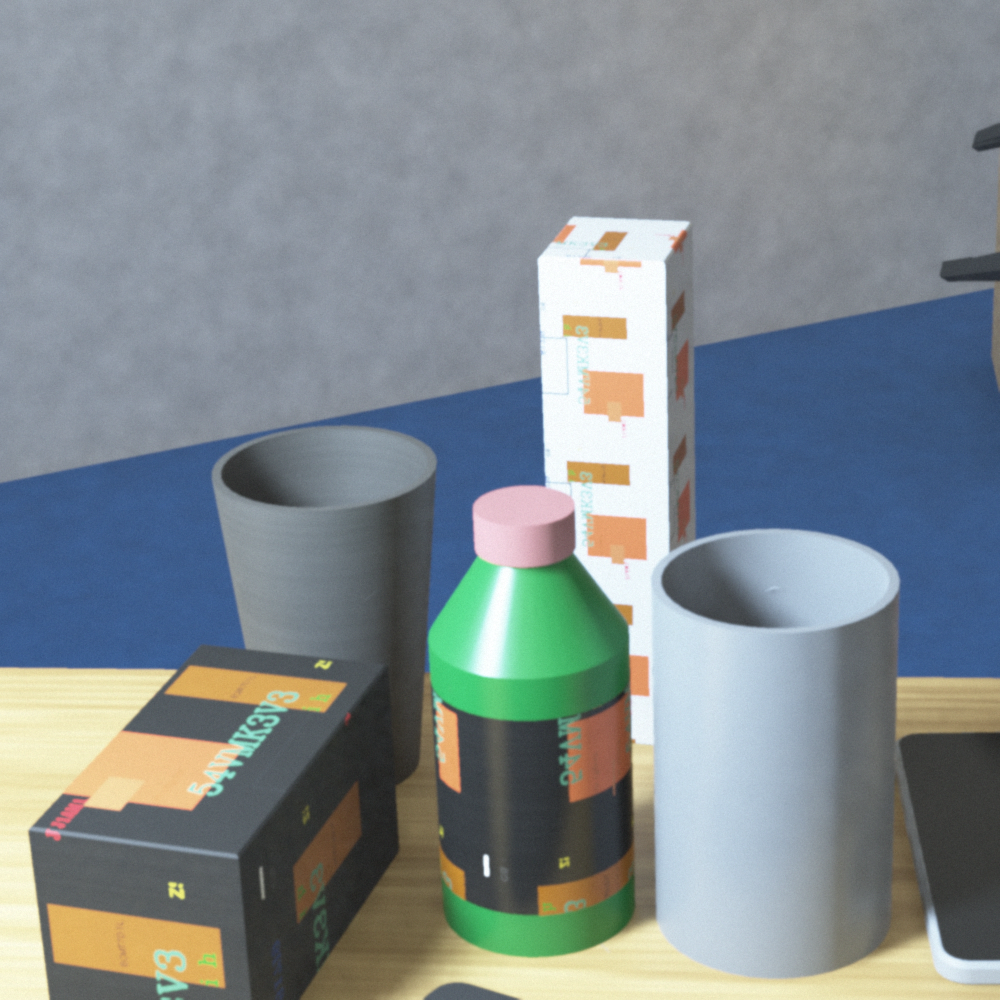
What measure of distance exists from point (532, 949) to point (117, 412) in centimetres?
273.9

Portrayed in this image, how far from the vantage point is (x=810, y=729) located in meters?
0.733

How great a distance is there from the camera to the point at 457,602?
29.97 inches

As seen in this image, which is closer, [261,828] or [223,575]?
[261,828]

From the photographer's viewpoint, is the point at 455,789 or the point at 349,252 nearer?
the point at 455,789

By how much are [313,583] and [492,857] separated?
11.7 centimetres

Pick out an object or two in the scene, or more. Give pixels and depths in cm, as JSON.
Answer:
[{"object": "cup", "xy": [336, 554], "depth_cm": 82.9}, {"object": "mug", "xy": [774, 750], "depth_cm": 73.5}]

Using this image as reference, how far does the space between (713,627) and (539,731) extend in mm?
62

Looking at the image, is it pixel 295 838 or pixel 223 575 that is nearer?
pixel 295 838

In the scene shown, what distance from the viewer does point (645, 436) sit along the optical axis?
0.855 meters

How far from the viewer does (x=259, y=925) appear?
0.728 meters

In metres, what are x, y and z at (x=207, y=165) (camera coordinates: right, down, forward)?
(-0.384, -0.440, 3.390)

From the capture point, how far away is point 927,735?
88.3 centimetres

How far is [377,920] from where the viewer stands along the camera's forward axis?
803 mm

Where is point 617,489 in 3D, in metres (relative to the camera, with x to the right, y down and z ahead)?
(0.039, -0.004, 0.865)

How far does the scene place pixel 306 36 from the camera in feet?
11.109

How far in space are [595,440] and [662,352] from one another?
40 millimetres

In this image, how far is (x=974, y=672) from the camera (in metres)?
2.809
